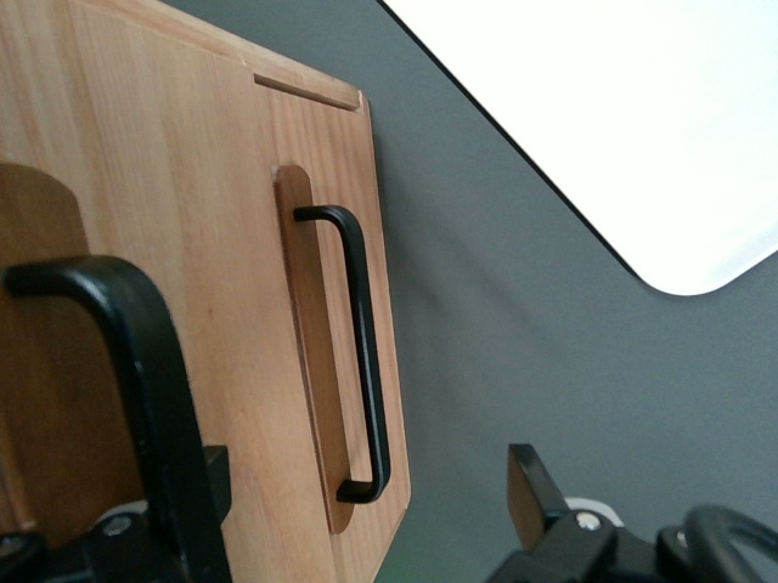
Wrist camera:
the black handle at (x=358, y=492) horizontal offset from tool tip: 1.2 centimeters left
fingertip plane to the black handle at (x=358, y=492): 9.9 centimeters
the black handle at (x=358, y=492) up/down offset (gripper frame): 7.3 centimeters down
